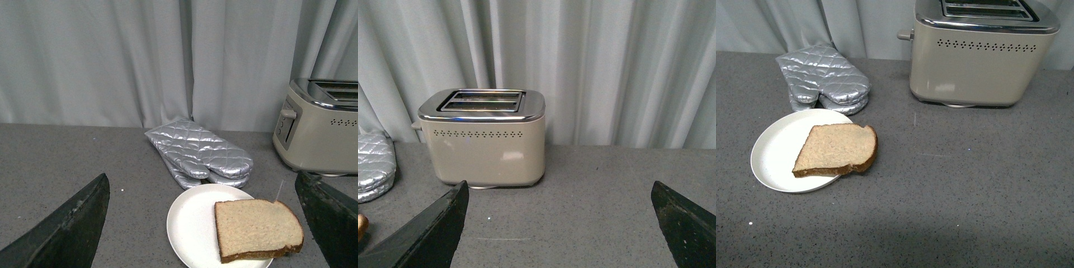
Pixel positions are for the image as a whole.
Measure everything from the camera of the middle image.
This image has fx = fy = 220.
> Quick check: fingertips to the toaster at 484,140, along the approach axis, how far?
The toaster at 484,140 is 28.7 cm ahead.
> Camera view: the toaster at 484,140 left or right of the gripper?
I'm going with left.
